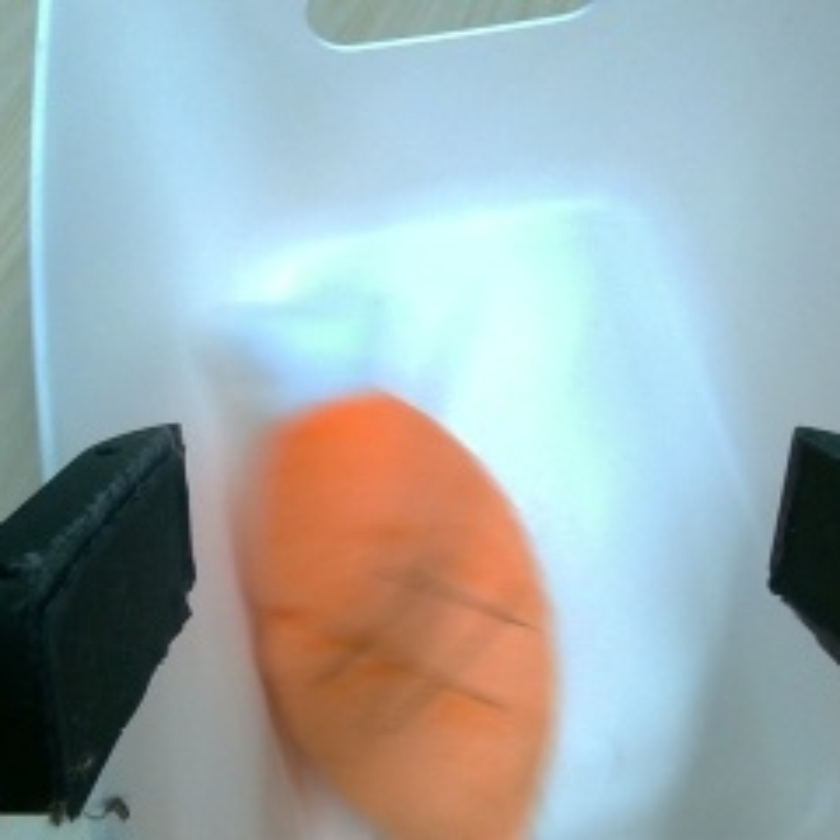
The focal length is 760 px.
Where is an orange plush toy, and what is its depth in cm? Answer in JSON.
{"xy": [393, 579], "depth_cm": 19.0}
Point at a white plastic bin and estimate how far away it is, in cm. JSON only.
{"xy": [666, 229], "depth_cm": 28.3}
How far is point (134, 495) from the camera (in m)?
0.082
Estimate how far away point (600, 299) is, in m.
0.279
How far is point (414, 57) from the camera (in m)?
0.237
